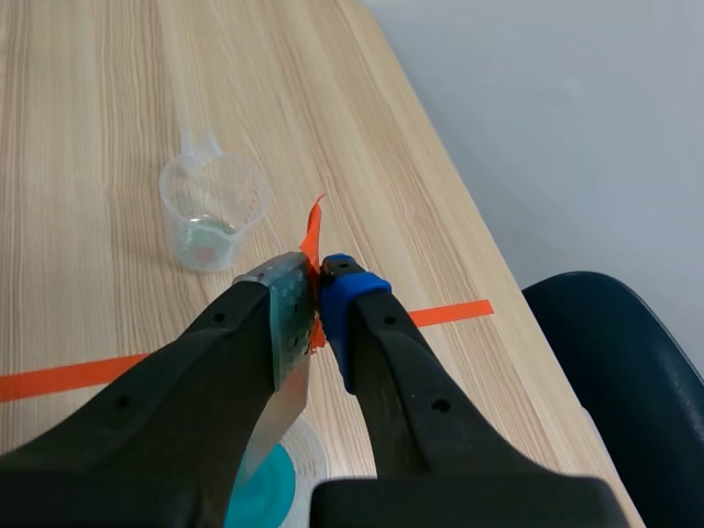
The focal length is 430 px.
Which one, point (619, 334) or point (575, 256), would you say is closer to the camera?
point (619, 334)

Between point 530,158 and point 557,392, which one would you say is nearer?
point 557,392

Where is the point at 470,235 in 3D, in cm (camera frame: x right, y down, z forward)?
(15.5, -3.5, 59.8)

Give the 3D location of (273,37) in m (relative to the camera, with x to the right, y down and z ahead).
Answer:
(-0.134, -0.351, 0.671)

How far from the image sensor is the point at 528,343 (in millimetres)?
534

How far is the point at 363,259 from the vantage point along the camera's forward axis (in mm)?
506

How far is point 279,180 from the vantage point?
0.522m

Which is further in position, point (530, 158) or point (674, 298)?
point (674, 298)

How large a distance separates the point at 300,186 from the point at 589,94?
2.136 feet

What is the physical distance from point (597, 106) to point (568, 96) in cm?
6.1

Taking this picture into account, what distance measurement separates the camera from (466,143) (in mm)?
996

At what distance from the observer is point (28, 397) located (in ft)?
1.039

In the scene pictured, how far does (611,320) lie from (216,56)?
63.5cm

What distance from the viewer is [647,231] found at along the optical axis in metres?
1.020

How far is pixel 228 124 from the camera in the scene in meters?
0.540

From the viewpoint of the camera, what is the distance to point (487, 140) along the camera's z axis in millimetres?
974

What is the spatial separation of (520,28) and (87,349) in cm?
85.0
